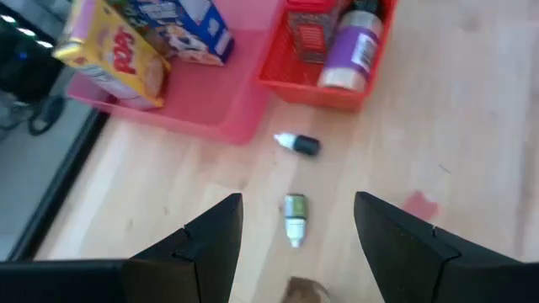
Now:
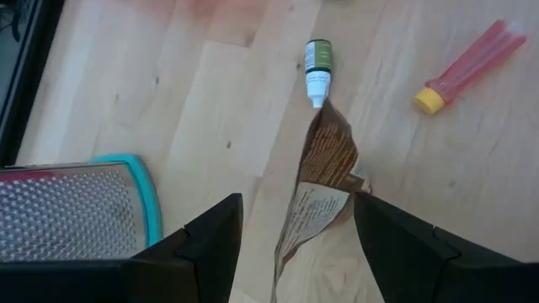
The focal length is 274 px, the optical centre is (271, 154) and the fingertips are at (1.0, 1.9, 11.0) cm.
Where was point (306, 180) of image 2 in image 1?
out of view
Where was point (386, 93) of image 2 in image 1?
[349, 232]
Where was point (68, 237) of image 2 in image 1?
out of view
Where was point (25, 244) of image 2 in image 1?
out of view
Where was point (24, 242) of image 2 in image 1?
out of view
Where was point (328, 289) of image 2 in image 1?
out of view
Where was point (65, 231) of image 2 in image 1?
out of view
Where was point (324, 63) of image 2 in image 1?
[300, 213]
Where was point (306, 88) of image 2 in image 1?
[286, 231]
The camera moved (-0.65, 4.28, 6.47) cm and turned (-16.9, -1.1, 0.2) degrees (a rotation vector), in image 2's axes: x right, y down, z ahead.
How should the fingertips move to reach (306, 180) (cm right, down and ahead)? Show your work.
In image 1: out of view, so can't triangulate
Depth ≈ 11.5 cm
Right of the camera = (x − centre x) × depth ÷ focal length = (306 − 271) × 11.5 ÷ 274 = 1.5 cm
Down from the camera = (y − centre y) × depth ÷ focal length = (180 − 154) × 11.5 ÷ 274 = 1.1 cm
Offset = (right, down, depth) − fingertips = (1.5, 1.1, 11.5) − (1.0, 1.9, 11.0) = (0.5, -0.8, 0.5) cm
If I closed now, would that point be between the fingertips? maybe
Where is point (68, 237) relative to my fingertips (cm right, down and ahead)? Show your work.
In image 1: out of view, so can't triangulate
Depth ≈ 18.2 cm
Right of the camera ≈ -13.7 cm
Down from the camera ≈ 5.7 cm
Offset = (right, down, depth) − fingertips = (-13.7, 5.7, 18.2) − (1.0, 1.9, 11.0) = (-14.7, 3.8, 7.2) cm
If I closed now, would that point be between the fingertips? no
